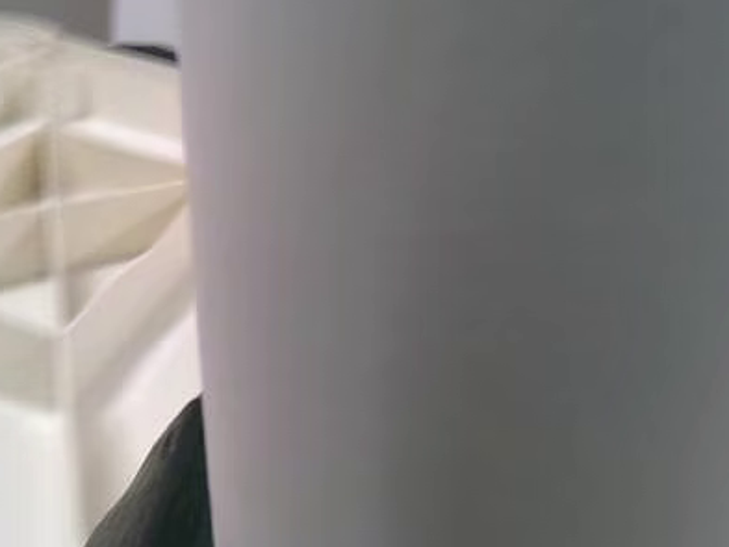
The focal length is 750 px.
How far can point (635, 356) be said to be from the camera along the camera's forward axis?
0.051 metres

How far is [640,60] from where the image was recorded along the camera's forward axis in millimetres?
45

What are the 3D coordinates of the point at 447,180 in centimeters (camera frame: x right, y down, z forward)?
(0.5, -0.6, 4.9)

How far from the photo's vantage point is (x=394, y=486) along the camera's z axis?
0.186ft

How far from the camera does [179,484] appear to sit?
0.067m

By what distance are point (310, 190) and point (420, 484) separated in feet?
0.077

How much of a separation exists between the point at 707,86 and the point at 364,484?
0.036 meters

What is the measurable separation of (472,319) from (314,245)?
12mm

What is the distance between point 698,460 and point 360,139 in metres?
0.033

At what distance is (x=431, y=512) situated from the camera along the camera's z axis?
0.057m

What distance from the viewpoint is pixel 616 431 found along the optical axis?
0.173ft

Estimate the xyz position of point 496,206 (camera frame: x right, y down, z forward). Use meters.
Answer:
(0.009, -0.004, 0.049)

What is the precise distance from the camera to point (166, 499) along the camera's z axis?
0.065 metres

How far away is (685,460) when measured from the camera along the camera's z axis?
53mm

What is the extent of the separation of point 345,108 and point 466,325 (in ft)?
0.055

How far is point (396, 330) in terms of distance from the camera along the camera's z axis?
5.3 centimetres

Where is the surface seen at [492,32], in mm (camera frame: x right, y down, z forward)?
(8, -15, 46)
